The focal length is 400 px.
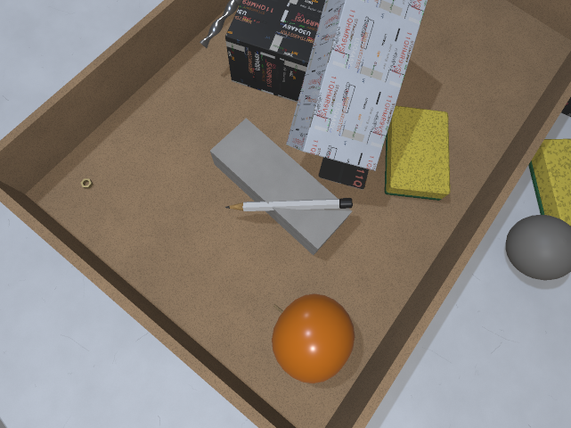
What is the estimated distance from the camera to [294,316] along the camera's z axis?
0.349 m

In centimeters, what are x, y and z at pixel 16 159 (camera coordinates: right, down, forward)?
(-25.6, -5.3, 39.0)

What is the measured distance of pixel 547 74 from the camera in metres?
0.502

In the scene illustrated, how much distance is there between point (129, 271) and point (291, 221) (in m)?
0.173

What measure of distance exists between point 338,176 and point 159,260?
0.212 meters

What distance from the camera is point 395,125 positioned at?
1.456ft

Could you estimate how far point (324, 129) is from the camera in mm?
347

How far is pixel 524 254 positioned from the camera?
39.5 cm

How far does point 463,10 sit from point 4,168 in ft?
1.874

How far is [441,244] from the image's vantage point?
0.438 m

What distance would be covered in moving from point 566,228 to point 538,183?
8.7 cm

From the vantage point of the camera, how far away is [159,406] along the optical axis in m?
0.390

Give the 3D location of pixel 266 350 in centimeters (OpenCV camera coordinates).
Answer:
(-1.8, 13.3, 40.3)

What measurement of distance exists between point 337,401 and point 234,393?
0.119 metres

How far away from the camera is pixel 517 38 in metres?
0.515

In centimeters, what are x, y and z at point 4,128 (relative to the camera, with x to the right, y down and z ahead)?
(-31.3, -9.5, 45.3)

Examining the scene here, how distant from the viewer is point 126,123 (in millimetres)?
458
